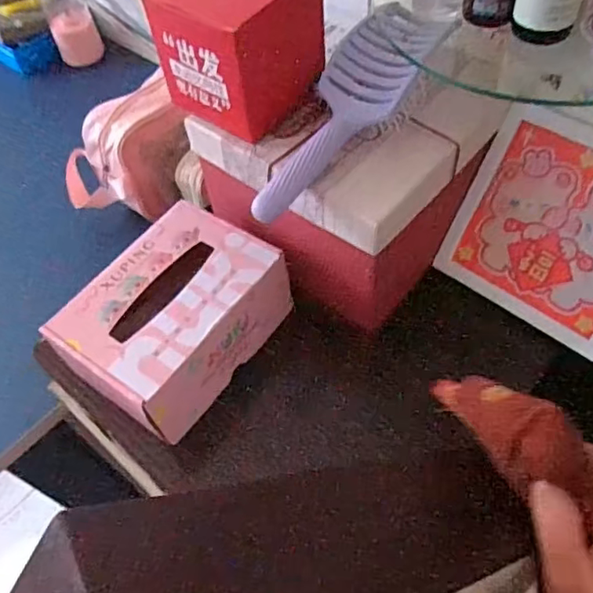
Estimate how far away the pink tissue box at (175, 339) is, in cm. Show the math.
Endpoints: (247, 232), (105, 398)
True size ≈ 19.8 cm
Apparent size = sqrt((247 - 105)^2 + (398 - 232)^2) = 218 px
Focal length ≈ 580 px
Depth = focal length * true size / apparent size = 580 * 19.8 / 218 = 52.7 cm
